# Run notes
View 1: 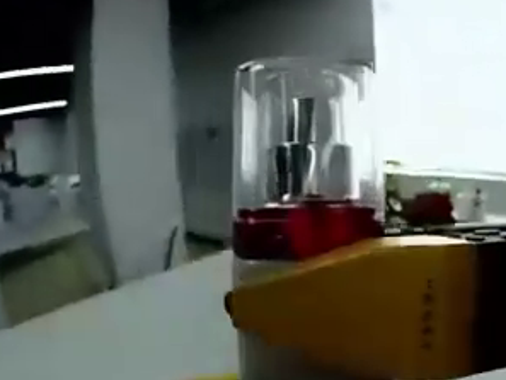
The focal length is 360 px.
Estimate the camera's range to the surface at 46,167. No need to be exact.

5.2 metres

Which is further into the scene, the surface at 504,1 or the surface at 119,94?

The surface at 119,94

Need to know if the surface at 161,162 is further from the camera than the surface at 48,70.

No

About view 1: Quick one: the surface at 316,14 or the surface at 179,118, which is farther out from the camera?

The surface at 179,118

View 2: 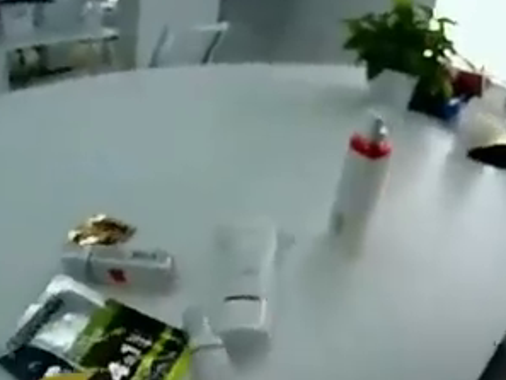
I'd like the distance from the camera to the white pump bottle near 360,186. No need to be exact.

0.4 metres

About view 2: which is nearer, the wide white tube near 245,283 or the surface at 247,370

The surface at 247,370

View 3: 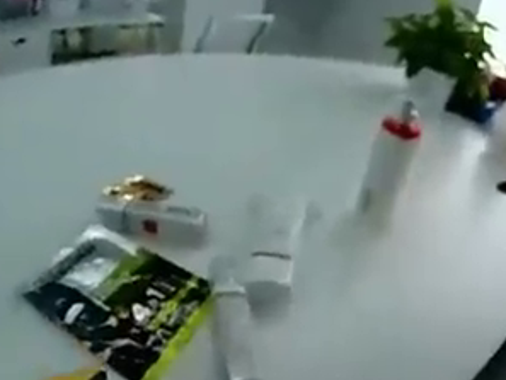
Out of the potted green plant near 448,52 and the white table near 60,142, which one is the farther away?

The potted green plant

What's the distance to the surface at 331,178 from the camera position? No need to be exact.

0.5 metres

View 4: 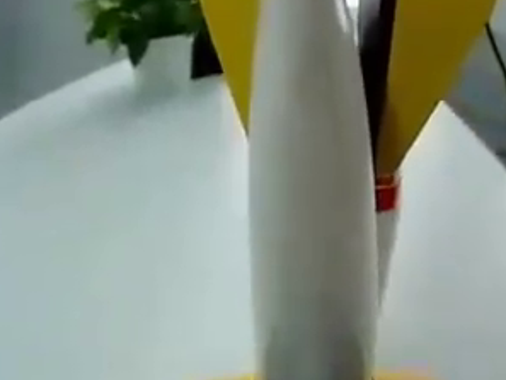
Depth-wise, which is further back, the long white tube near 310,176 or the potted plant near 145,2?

The potted plant

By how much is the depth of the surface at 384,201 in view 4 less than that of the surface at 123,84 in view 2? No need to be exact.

0.9 metres

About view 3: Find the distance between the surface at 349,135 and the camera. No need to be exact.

0.7 metres

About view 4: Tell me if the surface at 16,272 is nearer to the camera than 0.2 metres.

No

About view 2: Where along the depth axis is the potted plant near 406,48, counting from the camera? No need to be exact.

0.9 metres

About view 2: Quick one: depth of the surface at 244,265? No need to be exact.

0.3 metres

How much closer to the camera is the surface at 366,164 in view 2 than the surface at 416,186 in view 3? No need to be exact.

0.2 metres

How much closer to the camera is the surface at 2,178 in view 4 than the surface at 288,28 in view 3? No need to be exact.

2.9 metres

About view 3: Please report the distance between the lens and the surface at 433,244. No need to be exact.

0.4 metres

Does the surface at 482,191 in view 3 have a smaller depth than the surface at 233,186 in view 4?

No

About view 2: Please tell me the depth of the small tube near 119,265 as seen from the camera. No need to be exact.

0.3 metres

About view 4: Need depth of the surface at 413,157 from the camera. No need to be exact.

0.4 metres

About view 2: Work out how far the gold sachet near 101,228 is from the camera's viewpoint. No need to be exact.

0.4 metres

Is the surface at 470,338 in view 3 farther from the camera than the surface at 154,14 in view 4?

No

